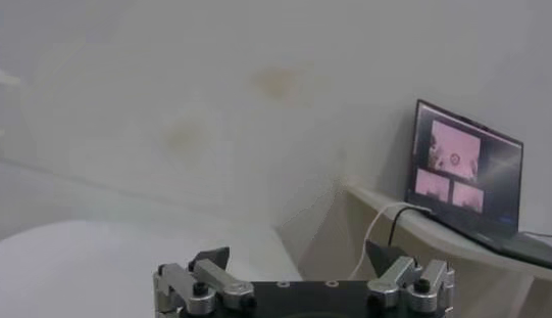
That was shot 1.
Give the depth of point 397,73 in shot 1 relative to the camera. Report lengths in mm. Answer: About 808 mm
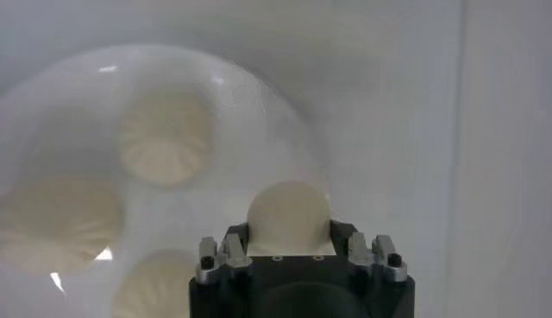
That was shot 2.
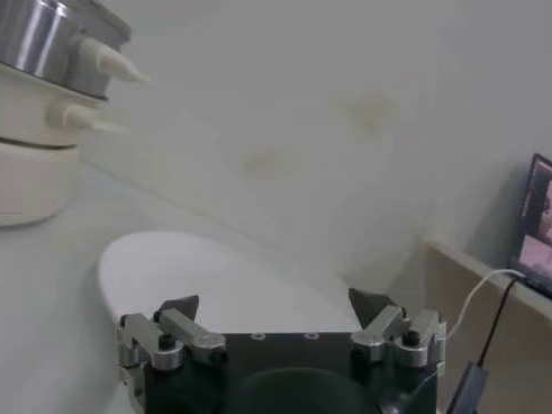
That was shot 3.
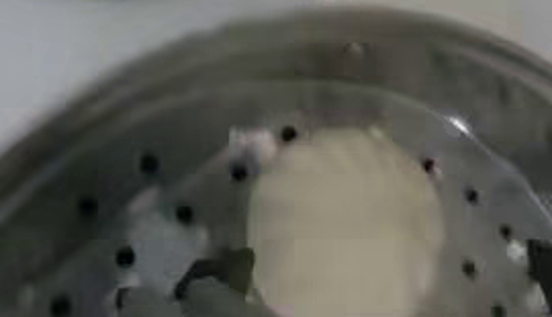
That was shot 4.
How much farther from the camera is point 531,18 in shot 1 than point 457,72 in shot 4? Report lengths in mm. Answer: 618 mm
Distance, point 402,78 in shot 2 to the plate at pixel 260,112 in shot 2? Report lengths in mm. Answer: About 211 mm
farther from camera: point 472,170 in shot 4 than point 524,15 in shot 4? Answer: No
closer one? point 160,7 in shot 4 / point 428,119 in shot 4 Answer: Point 428,119 in shot 4
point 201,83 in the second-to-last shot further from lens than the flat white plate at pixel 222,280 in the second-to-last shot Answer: Yes
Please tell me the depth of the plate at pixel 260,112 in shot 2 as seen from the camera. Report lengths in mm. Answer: About 291 mm
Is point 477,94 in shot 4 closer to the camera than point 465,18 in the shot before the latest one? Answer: Yes
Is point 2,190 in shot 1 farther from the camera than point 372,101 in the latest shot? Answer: Yes
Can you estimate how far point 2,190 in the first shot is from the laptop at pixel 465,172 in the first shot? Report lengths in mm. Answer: About 940 mm
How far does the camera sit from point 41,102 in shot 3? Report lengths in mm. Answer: About 308 mm
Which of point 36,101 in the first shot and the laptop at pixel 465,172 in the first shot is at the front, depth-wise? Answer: Point 36,101 in the first shot
